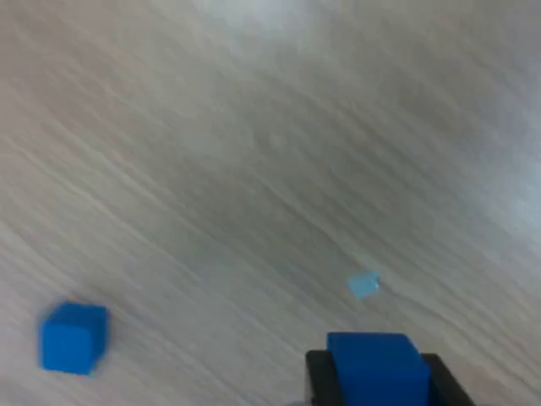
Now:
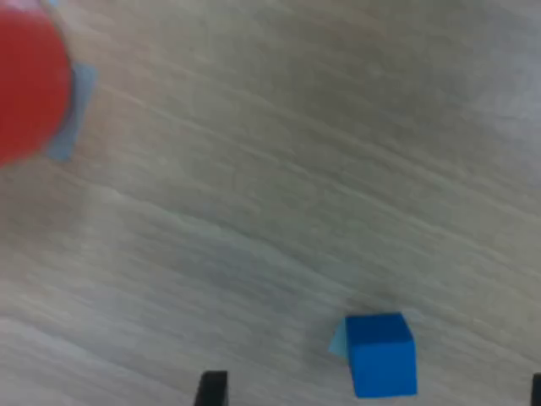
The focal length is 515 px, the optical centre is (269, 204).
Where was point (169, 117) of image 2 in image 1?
out of view
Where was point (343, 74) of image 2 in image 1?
[82, 92]
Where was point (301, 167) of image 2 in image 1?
[37, 163]
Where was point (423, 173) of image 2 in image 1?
[139, 190]
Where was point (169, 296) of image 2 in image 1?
out of view
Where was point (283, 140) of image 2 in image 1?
[25, 136]
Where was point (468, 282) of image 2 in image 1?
[166, 290]
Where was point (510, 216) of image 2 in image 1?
[205, 241]
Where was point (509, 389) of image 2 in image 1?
[191, 392]
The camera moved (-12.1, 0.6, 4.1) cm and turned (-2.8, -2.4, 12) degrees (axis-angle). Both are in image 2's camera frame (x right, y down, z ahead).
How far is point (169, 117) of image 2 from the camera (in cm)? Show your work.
In image 1: out of view, so can't triangulate
Estimated depth ≈ 22.0 cm
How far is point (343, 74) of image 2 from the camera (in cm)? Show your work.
In image 1: (82, 92)
Lens distortion: small
Corrected for the turn = (82, 92) rotated by (2.8, 2.4, -12) degrees = (83, 107)
Shift in x = 83 - 343 = -260 px
Pixels from centre = 83 - 269 = -186 px
Depth = (focal length × move right - pixels from centre × move ahead) / shift = (515 × (-12.1) - (-186) × 4.1) / (-260) = (-6231.5 - (-762.6)) / (-260) = -5468.9 / (-260) = 21.0 cm
